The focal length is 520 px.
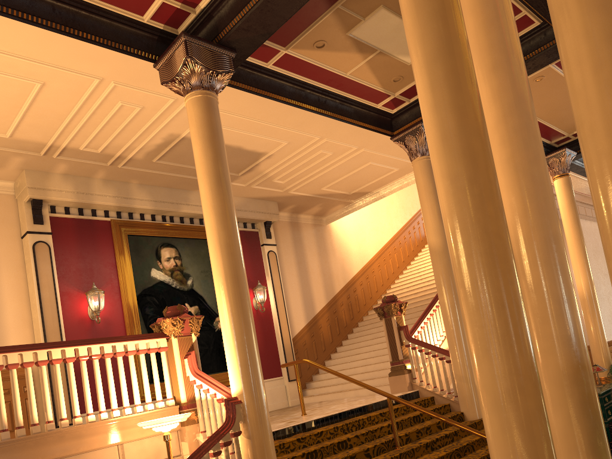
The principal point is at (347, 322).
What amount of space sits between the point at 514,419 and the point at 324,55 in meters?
5.79

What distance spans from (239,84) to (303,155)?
3.44 m

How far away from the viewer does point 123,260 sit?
381 inches

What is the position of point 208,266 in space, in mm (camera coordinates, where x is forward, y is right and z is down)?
(11034, -2961, -1173)

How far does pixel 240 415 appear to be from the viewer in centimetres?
530

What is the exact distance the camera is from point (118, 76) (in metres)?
6.57

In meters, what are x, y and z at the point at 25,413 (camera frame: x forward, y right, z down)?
(8.34, -5.13, 1.47)

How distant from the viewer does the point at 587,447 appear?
335 cm

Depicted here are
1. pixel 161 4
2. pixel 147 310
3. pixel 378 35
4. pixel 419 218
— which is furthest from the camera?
pixel 419 218

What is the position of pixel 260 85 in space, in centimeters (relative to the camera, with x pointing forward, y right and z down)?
(684, -118, -311)

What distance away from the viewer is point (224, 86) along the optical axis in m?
5.93

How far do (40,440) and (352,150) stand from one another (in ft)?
24.4

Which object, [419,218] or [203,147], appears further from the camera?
[419,218]

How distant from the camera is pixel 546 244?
11.4ft

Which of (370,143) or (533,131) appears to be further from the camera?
(370,143)

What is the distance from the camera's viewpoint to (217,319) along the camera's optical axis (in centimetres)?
1095

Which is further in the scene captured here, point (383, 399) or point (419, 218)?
point (419, 218)

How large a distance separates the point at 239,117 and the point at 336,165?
9.96 feet

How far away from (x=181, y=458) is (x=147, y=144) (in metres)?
5.23

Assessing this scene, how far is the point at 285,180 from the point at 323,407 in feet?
16.2

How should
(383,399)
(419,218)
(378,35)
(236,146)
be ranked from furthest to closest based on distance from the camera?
1. (419,218)
2. (236,146)
3. (383,399)
4. (378,35)

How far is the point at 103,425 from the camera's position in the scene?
5.50m

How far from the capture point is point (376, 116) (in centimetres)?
857
